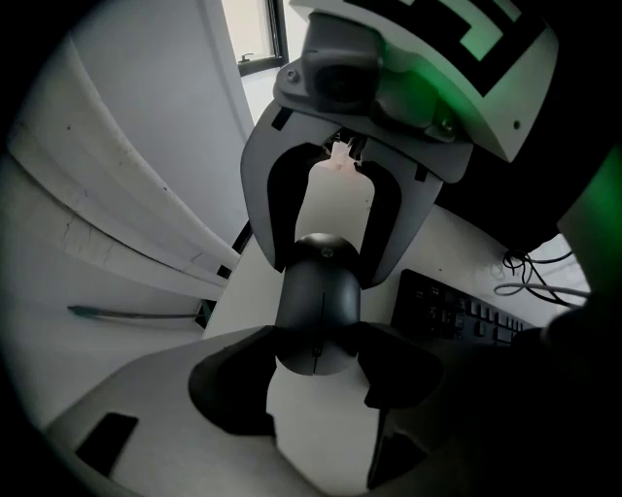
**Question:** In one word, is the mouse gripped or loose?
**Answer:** Gripped

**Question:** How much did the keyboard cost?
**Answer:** Can't tell from the photo.

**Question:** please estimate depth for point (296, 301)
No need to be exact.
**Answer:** Approximately 8 cm

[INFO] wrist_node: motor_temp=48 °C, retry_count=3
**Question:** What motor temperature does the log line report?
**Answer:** 48 °C

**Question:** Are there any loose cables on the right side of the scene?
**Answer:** Yes, there are.

